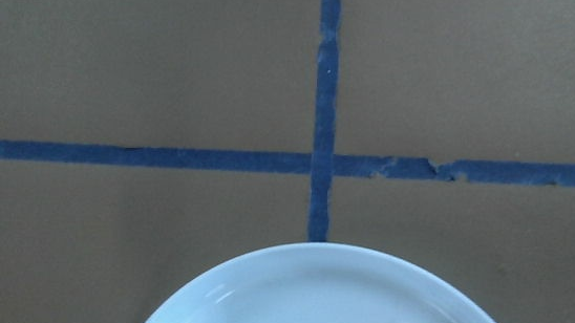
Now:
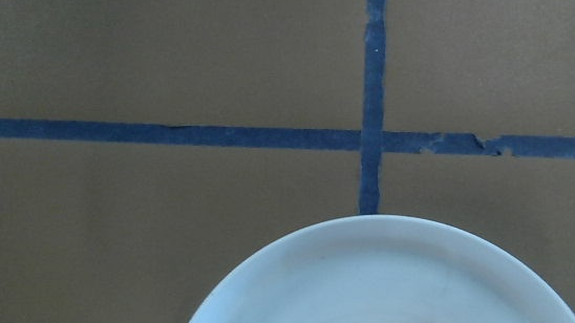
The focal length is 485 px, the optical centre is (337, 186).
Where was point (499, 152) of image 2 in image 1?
[453, 178]
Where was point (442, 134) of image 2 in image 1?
[394, 158]
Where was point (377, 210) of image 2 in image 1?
[325, 236]
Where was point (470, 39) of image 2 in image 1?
[425, 59]
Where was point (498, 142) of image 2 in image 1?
[453, 167]
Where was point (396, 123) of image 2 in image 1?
[347, 146]
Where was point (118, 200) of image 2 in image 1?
[71, 222]
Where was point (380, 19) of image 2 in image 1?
[333, 39]
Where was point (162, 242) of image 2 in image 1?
[111, 265]
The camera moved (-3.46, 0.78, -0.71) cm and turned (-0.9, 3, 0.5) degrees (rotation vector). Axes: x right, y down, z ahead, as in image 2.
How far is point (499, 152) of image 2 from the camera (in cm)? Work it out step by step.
Match in image 1: (453, 178)
Lens distortion: small
With the camera's turn undone = (453, 178) rotated by (0.9, -3, -0.5) degrees = (426, 170)
Parallax in x = 426 - 499 = -73 px
Pixels from centre = 426 - 337 = 89 px
Depth = (focal length × move right - pixels from centre × move ahead) / parallax = (485 × (-3.46) - 89 × (-0.71)) / (-73) = (-1678.1 - (-63.19)) / (-73) = -1614.91 / (-73) = 22.1 cm
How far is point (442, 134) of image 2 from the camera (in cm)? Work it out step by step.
Match in image 1: (394, 158)
Lens distortion: small
With the camera's turn undone = (394, 158) rotated by (0.9, -3, -0.5) degrees = (368, 150)
Parallax in x = 368 - 442 = -74 px
Pixels from centre = 368 - 337 = 31 px
Depth = (focal length × move right - pixels from centre × move ahead) / parallax = (485 × (-3.46) - 31 × (-0.71)) / (-74) = (-1678.1 - (-22.01)) / (-74) = -1656.09 / (-74) = 22.4 cm
